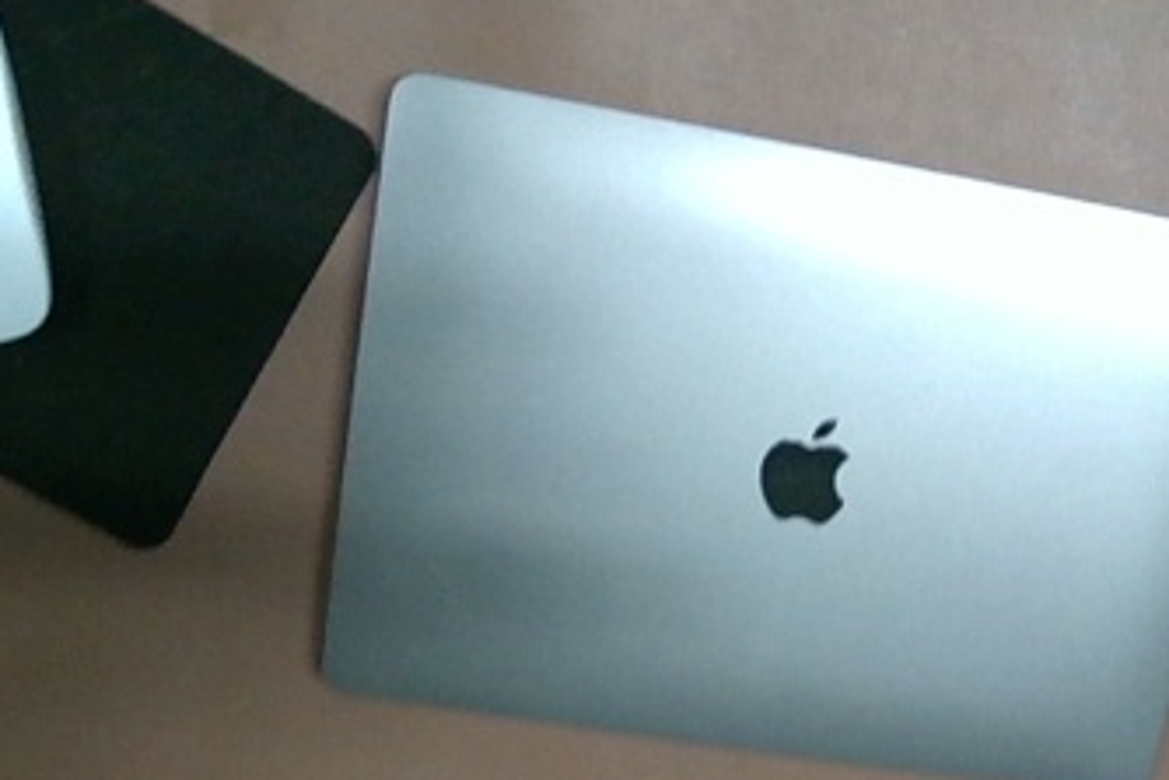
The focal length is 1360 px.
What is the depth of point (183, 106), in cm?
42.8
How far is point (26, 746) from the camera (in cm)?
47.1
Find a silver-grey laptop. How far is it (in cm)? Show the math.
Location: (642, 327)
Edges: (732, 743), (841, 155)
Apparent span = sqrt((841 - 732)^2 + (743 - 155)^2) = 598 px
Actual span ≈ 20.9 cm
Distance from the camera = focal length * actual span / apparent span = 1360 * 20.9 / 598 = 47.5 cm
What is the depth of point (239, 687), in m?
0.473
